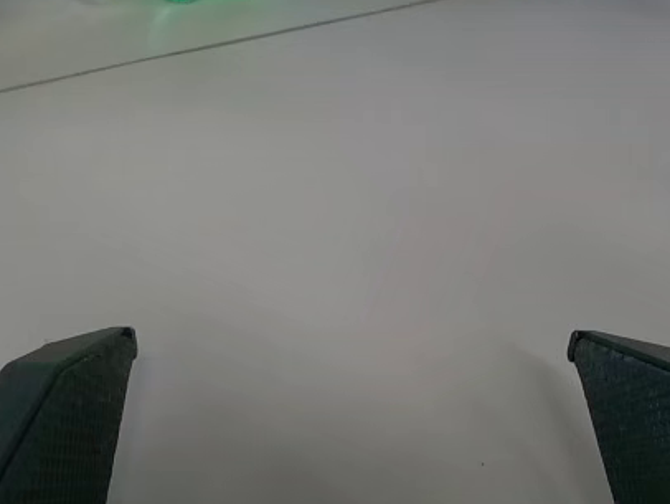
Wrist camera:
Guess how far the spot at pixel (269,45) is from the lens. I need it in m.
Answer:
~0.243 m
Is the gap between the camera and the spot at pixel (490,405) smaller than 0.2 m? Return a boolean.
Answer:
true
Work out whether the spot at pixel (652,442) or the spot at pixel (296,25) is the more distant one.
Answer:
the spot at pixel (296,25)
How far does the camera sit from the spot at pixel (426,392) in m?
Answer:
~0.117 m
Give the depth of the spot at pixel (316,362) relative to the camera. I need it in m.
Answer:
~0.120 m
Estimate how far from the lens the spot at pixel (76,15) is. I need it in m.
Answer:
~0.250 m
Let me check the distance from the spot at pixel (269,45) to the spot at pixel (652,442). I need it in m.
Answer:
~0.201 m
